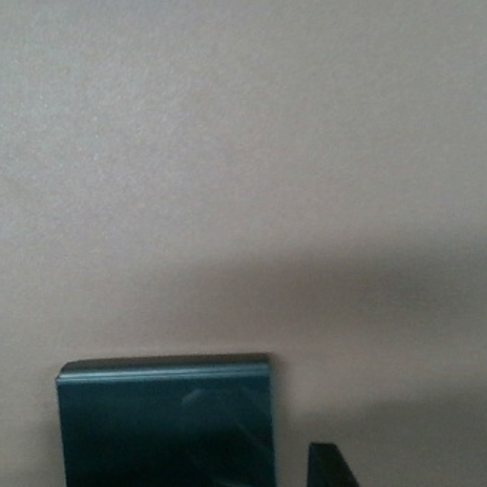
Q1. Measured only along the gripper's pointing direction, how far away from the fingertips is the phone at (170, 473)? [inches]
A1. 0.6

Q2. How far do you have to raise or lower the gripper, in its own frame, to point straight at the phone at (170, 473)? [inches] Positive means down.
A2. 0.5

Q3. Measure the sideways offset of the phone at (170, 473) from the jaws. [inches] Count left as positive.
A3. -0.2

